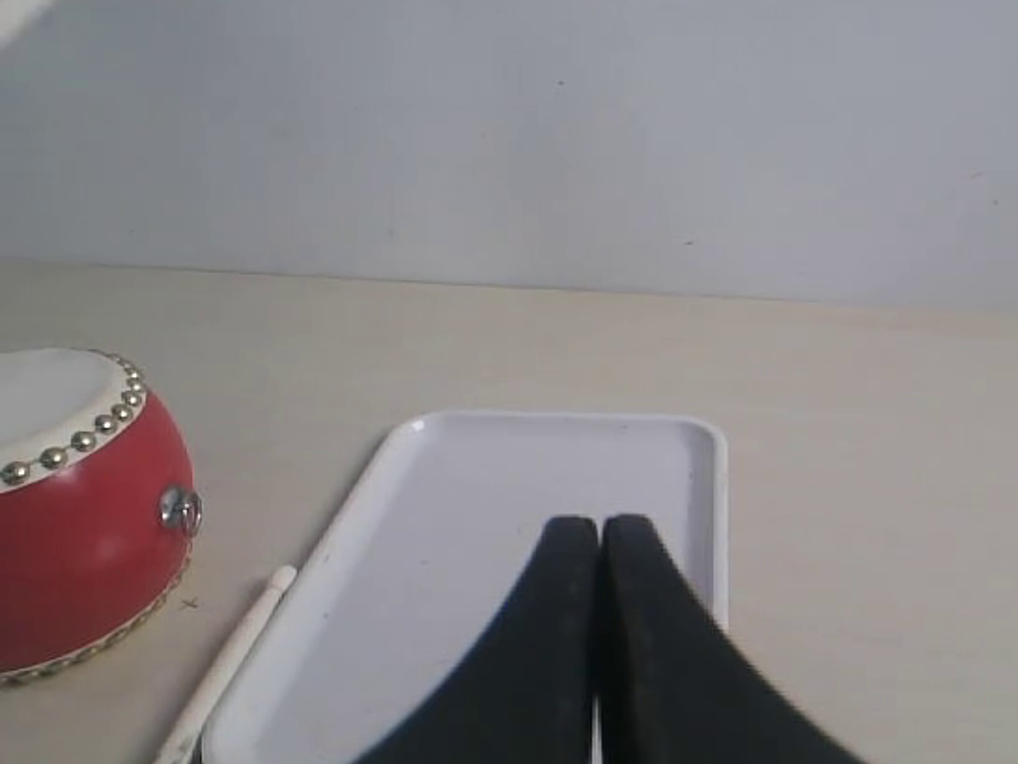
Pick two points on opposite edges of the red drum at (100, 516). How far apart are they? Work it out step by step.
Physical span: about 13.0 cm
Opposite edges: (100, 353), (100, 649)
Apparent span = 649 - 353 = 296 px
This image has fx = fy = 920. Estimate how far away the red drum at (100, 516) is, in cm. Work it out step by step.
Distance = focal length * physical span / apparent span = 920 * 13.0 / 296 = 40.4 cm
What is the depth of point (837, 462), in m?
0.502
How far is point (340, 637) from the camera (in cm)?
40.3
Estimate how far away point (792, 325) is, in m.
0.655
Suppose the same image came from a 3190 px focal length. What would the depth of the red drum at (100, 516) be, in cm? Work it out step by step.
Distance = focal length * physical span / apparent span = 3190 * 13.0 / 296 = 140.1 cm
